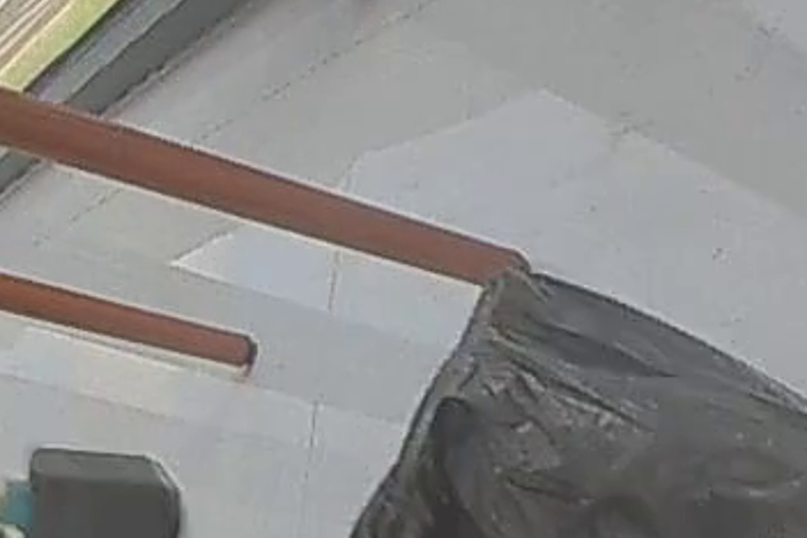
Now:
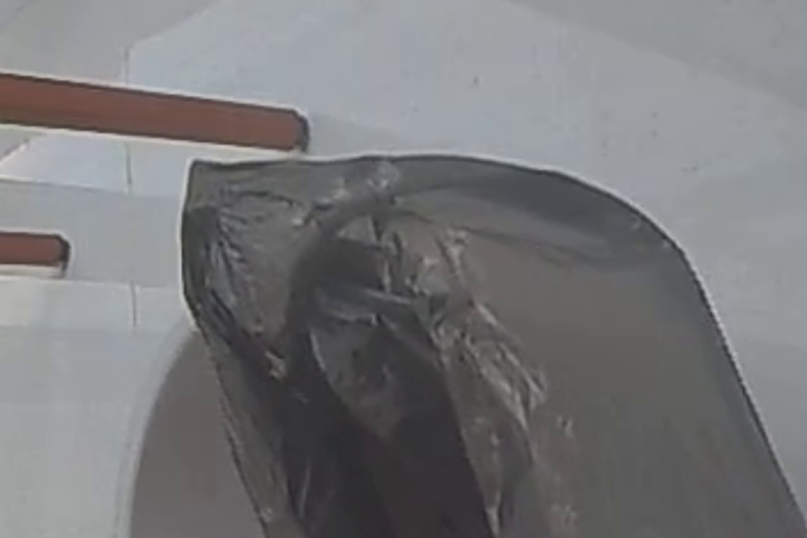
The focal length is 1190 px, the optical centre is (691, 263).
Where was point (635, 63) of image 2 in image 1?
out of view
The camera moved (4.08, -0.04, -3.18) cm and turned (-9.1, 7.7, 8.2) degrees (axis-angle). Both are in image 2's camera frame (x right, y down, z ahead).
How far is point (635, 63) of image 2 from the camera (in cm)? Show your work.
Match in image 1: out of view, so can't triangulate
Depth by eye: about 58.5 cm
